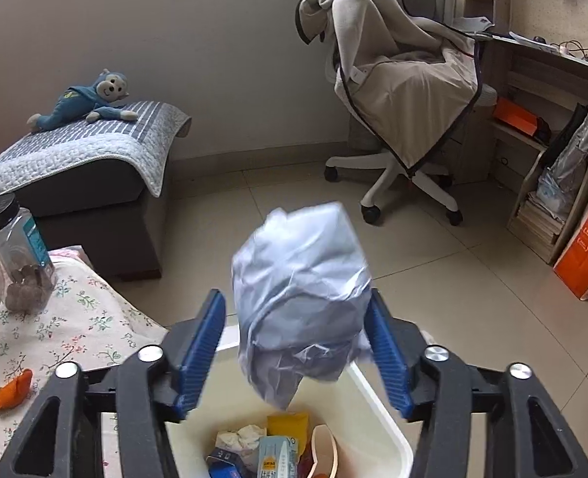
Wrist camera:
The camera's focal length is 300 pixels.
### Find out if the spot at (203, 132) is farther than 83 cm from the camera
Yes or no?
Yes.

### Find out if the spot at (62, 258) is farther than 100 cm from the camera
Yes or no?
No.

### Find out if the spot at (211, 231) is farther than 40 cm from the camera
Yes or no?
Yes.

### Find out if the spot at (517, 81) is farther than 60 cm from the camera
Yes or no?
Yes.

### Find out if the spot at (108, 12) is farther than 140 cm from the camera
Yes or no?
No.

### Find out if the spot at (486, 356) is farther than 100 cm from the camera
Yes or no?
No.

